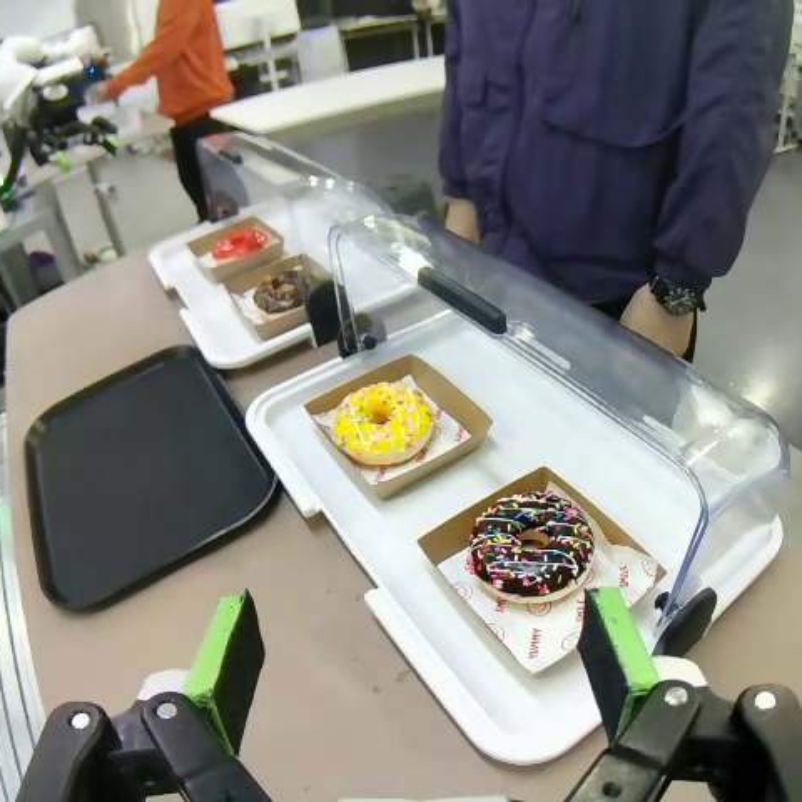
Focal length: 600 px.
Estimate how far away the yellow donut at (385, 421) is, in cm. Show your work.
Physical size ~ 9.3 cm
Opposite edges: (333, 424), (433, 424)
Apparent size = 433 - 333 = 100 px
Distance from the camera = focal length * physical size / apparent size = 600 * 9.3 / 100 = 55.8 cm
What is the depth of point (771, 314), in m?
2.133
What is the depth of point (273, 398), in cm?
61.0
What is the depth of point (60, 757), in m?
0.075
